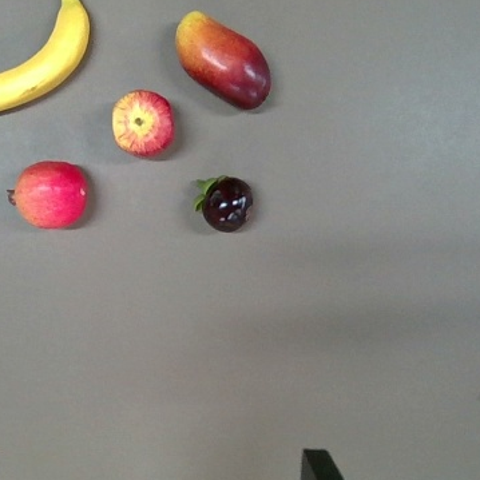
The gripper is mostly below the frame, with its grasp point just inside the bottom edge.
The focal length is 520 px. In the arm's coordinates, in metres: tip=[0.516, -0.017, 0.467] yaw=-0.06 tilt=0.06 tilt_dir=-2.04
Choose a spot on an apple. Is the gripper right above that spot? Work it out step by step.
Apple: pixel (142, 116)
Going straight down, the gripper lands at: (181, 277)
Gap right in the image ≈ -0.036 m
Gap up in the image ≈ 0.178 m
Image right, in the arm's axes = (cos(yaw), sin(yaw)) = (cos(-0.06), sin(-0.06)) = (0.998, -0.060)
Image up, in the arm's axes = (-sin(yaw), cos(yaw)) = (0.060, 0.998)
Move = gap right × image right + gap up × image up = -0.036 × (0.998, -0.060) + 0.178 × (0.060, 0.998) = (-0.025, 0.180) m
New position = tip + move = (0.516, -0.017) + (-0.025, 0.180) = (0.491, 0.163) m
Length of the move = √((-0.025)² + 0.180²) = 0.182 m
Lined up (within 0.02 m)? 0.182 ≥ 0.02, so no
